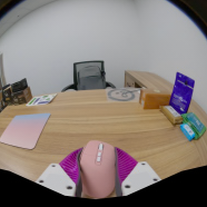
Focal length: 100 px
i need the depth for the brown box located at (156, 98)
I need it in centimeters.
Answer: 39.2
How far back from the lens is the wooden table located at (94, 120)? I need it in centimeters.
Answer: 35.5
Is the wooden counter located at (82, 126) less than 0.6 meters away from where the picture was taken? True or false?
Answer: True
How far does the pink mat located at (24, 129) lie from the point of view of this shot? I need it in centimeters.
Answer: 29.5
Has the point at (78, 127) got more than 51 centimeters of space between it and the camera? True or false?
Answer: False
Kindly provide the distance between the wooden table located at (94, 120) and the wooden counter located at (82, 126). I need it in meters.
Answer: 0.048
